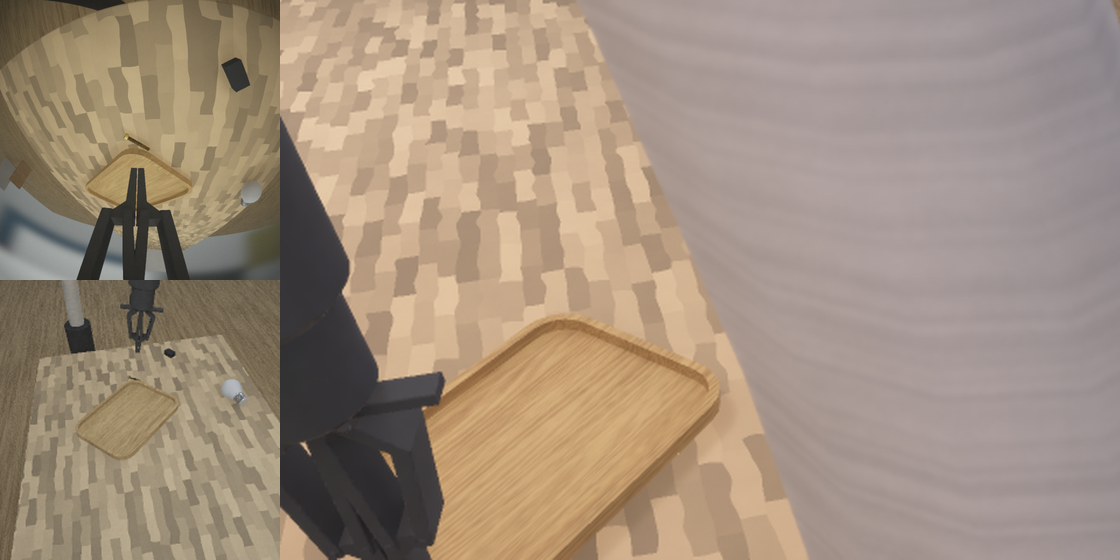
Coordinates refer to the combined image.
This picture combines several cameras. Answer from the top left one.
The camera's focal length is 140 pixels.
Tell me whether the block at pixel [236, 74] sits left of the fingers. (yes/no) No
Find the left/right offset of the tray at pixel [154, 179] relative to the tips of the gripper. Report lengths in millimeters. Right: 29 millimeters
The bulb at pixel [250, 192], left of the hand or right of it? Right
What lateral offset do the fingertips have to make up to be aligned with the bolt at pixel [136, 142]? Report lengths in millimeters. Left: 4 millimeters
